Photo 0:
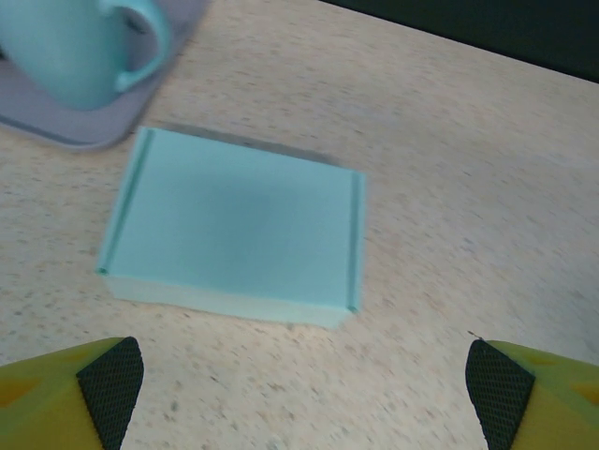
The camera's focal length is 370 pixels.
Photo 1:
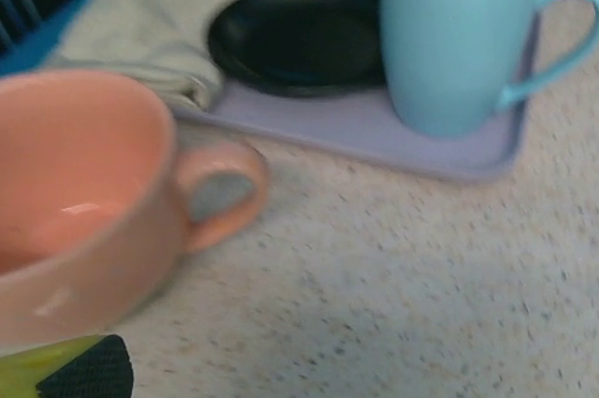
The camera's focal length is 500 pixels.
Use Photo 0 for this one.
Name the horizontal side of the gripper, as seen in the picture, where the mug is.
Left
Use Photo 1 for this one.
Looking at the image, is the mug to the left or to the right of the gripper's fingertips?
Right
